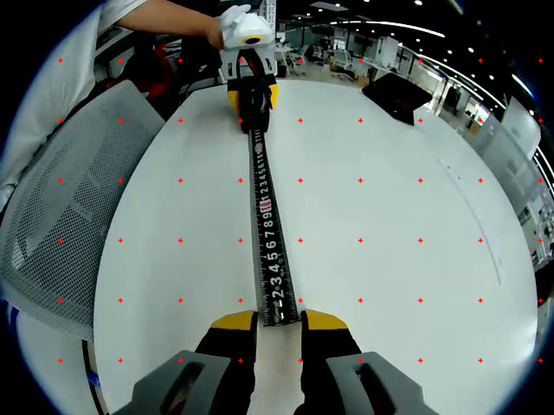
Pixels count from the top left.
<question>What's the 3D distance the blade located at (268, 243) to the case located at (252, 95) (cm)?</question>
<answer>21.7</answer>
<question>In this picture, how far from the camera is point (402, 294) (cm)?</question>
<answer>12.9</answer>
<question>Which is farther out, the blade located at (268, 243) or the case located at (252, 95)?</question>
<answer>case</answer>
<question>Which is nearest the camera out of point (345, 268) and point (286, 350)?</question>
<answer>point (286, 350)</answer>
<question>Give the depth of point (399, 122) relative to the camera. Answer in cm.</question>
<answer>31.8</answer>
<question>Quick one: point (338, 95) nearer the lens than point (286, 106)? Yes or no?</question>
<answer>No</answer>
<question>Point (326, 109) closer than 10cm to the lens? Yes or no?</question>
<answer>No</answer>
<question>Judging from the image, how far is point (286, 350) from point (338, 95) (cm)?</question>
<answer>51.3</answer>
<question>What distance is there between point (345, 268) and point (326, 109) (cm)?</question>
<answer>30.7</answer>
